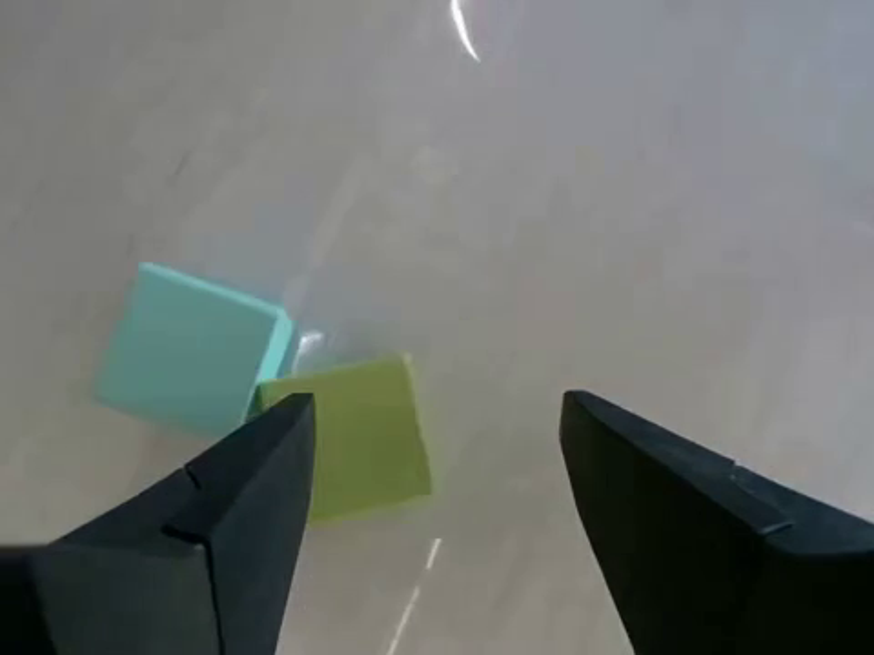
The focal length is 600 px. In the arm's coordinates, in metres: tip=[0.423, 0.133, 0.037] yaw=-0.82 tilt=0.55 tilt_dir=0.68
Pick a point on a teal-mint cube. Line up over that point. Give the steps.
Teal-mint cube: at (192, 350)
Going straight down, the gripper lands at: (433, 425)
Gap right in the picture ≈ -0.051 m
Gap up in the picture ≈ 0.014 m
Picture right, in the arm's axes = (cos(yaw), sin(yaw)) = (cos(-0.82), sin(-0.82)) = (0.682, -0.731)
Picture up, in the arm's axes = (-sin(yaw), cos(yaw)) = (0.731, 0.682)
Move = gap right × picture right + gap up × picture up = -0.051 × (0.682, -0.731) + 0.014 × (0.731, 0.682) = (-0.025, 0.047) m
Goal = tip + move = (0.423, 0.133) + (-0.025, 0.047) = (0.398, 0.180) m
Length of the move = √((-0.025)² + 0.047²) = 0.053 m
Lined up before moving (within 0.02 m)? 0.053 ≥ 0.02, so no
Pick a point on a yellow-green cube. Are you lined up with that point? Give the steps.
Yellow-green cube: at (357, 437)
Going straight down, the gripper lands at: (433, 425)
Gap right in the picture ≈ -0.018 m
Gap up in the picture ≈ -0.003 m
Picture right, in the arm's axes = (cos(yaw), sin(yaw)) = (cos(-0.82), sin(-0.82)) = (0.682, -0.731)
Picture up, in the arm's axes = (-sin(yaw), cos(yaw)) = (0.731, 0.682)
Move = gap right × picture right + gap up × picture up = -0.018 × (0.682, -0.731) + (-0.003) × (0.731, 0.682) = (-0.014, 0.011) m
Goal = tip + move = (0.423, 0.133) + (-0.014, 0.011) = (0.409, 0.144) m
Length of the move = √((-0.014)² + 0.011²) = 0.018 m
Lined up (within 0.02 m)? 0.018 < 0.02, so yes
